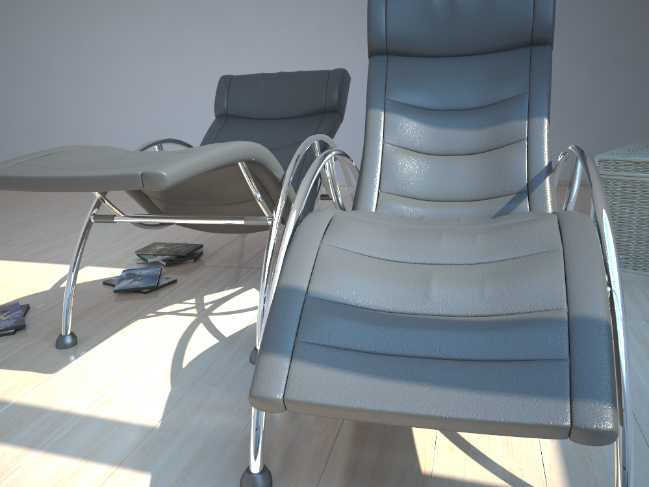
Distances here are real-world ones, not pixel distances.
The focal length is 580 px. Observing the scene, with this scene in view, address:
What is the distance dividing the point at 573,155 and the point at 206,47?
4043 mm

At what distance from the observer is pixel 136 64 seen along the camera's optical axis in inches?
206

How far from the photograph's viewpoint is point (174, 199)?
2324mm

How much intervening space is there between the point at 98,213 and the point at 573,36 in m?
3.84

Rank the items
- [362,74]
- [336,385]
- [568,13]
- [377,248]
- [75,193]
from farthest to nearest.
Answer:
[75,193] > [362,74] > [568,13] > [377,248] > [336,385]

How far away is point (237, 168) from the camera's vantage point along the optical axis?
2060 mm

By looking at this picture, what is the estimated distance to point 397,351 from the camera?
3.59 feet

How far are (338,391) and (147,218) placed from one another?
1365 mm

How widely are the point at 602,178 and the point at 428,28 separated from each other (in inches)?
40.8

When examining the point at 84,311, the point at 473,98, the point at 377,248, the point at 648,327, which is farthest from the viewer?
the point at 84,311

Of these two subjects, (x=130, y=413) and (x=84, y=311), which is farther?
(x=84, y=311)

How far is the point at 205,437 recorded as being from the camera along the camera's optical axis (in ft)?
4.96

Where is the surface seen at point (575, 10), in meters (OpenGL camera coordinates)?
(1.85, 1.72, -4.26)

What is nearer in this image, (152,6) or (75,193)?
(152,6)

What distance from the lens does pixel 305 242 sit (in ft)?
4.49

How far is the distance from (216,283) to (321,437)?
1.35 meters

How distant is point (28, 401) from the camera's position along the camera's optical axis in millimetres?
1734

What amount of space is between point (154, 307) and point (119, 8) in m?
3.76

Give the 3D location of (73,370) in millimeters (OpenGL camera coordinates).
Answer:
(-840, -423, -1919)

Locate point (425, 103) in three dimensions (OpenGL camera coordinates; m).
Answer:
(0.39, 0.55, -2.26)

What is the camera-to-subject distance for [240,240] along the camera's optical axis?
345cm

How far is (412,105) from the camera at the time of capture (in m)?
2.26

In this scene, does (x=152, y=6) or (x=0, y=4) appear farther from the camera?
(x=0, y=4)
